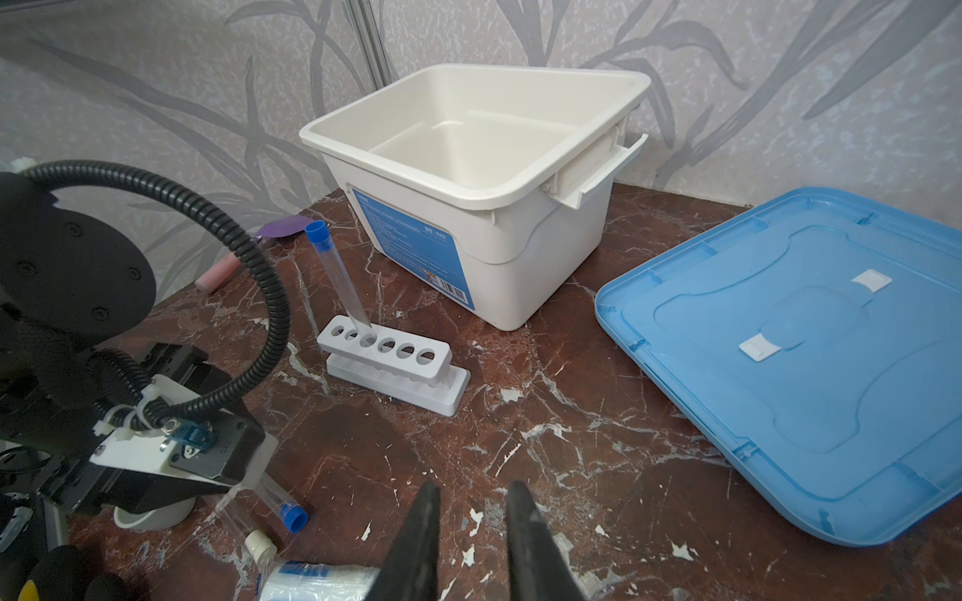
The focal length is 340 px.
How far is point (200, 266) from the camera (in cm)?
63.6
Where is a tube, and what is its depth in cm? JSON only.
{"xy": [318, 234], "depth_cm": 25.4}
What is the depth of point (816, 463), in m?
0.24
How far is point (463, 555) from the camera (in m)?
0.24
